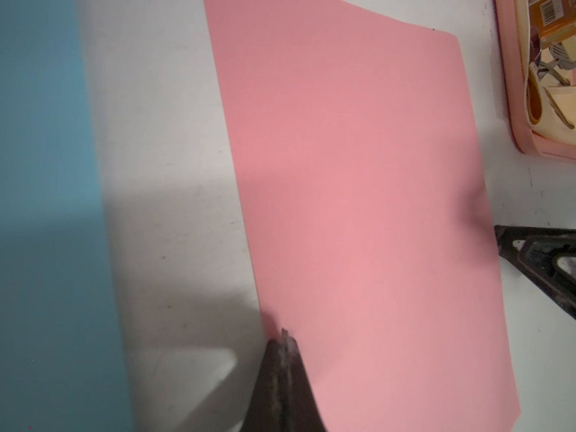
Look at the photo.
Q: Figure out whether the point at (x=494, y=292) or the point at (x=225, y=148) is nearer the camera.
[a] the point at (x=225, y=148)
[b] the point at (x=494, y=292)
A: a
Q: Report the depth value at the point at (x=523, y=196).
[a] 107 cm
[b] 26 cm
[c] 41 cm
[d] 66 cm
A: b
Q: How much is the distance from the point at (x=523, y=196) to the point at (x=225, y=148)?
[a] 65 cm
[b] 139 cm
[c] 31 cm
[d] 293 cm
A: c
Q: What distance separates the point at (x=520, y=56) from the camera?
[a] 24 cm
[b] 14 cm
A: a
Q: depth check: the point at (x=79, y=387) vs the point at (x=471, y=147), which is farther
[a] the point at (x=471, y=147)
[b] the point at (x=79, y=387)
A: a
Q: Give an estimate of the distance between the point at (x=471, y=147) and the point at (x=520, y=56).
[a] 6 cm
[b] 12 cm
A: b
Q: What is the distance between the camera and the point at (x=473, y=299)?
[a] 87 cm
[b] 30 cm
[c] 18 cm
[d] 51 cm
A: c
